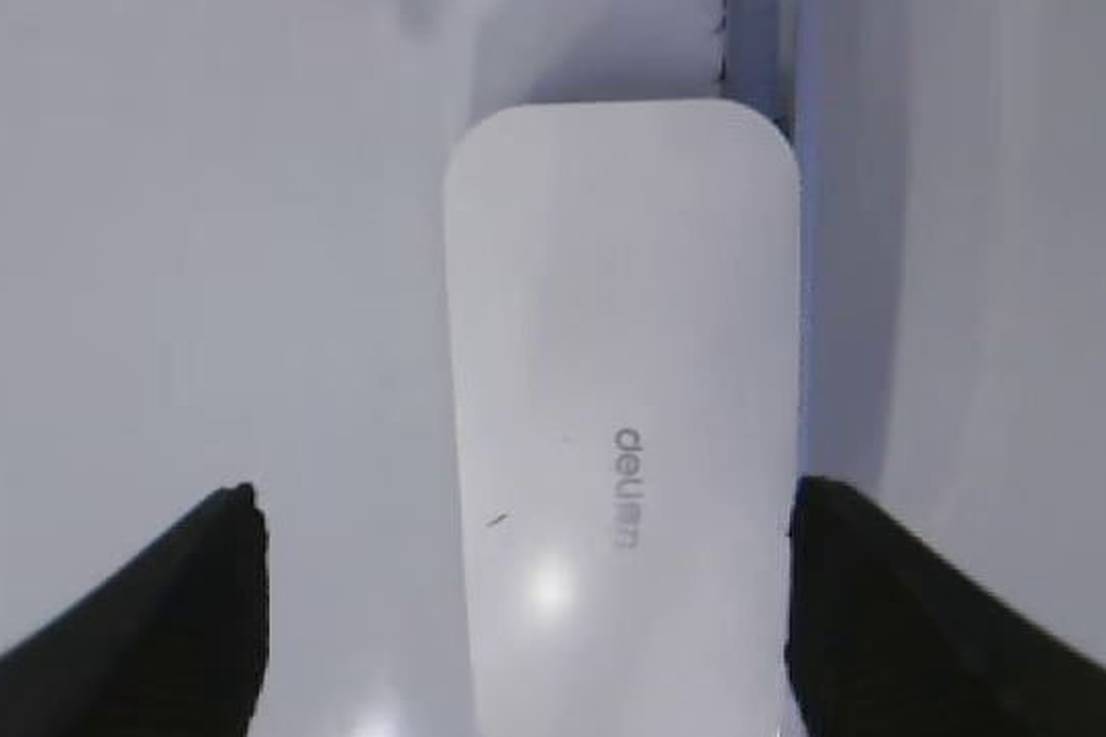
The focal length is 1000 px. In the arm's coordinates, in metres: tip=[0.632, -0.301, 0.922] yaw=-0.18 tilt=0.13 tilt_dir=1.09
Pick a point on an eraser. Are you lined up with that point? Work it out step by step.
Eraser: pixel (617, 437)
Going straight down, the gripper lands at: (505, 377)
Error right in the image ~ 0.020 m
Error up in the image ~ -0.012 m
Image right, in the arm's axes = (cos(yaw), sin(yaw)) = (cos(-0.18), sin(-0.18)) = (0.984, -0.179)
Image up, in the arm's axes = (-sin(yaw), cos(yaw)) = (0.179, 0.984)
Move = error right * image right + error up * image up = 0.020 * (0.984, -0.179) + (-0.012) * (0.179, 0.984) = (0.018, -0.015) m
New position = tip + move = (0.632, -0.301) + (0.018, -0.015) = (0.650, -0.316) m
Length of the move = sqrt(0.018**2 + (-0.015)**2) = 0.023 m
Lined up (within 0.02 m)? 0.023 >= 0.02, so no
